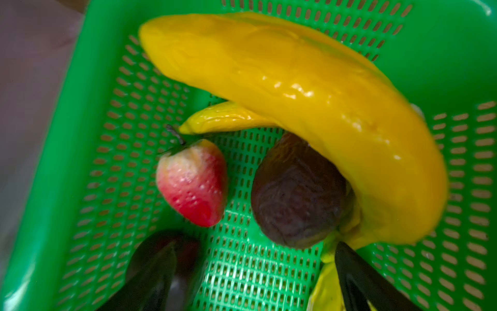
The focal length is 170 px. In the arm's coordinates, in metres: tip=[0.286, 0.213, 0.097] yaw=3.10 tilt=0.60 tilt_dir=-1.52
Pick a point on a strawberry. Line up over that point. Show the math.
Strawberry: pixel (194, 183)
Where the gripper would land: (256, 217)
Error right in the image ~ -0.047 m
Error up in the image ~ 0.033 m
Image right, in the arm's axes = (cos(yaw), sin(yaw)) = (cos(3.10), sin(3.10)) = (-0.999, 0.042)
Image up, in the arm's axes = (-sin(yaw), cos(yaw)) = (-0.042, -0.999)
Move = error right * image right + error up * image up = -0.047 * (-0.999, 0.042) + 0.033 * (-0.042, -0.999) = (0.046, -0.035) m
Goal = tip + move = (0.286, 0.213) + (0.046, -0.035) = (0.332, 0.178) m
Distance to move = sqrt(0.046**2 + (-0.035)**2) = 0.058 m
Already lined up (within 0.02 m)? 0.058 >= 0.02, so no
